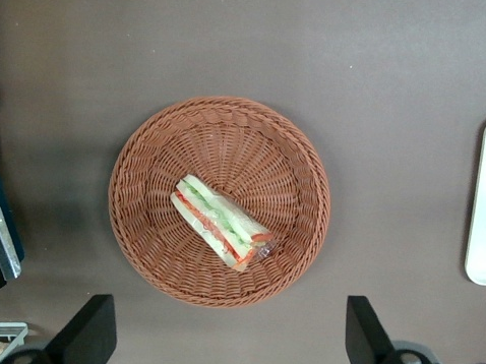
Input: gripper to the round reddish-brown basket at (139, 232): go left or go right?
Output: left
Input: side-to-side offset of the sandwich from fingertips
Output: left 36mm
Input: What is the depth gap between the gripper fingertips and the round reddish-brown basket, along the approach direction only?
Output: around 380mm
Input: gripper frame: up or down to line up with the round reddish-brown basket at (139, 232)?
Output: down
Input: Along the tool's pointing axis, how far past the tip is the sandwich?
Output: around 315mm
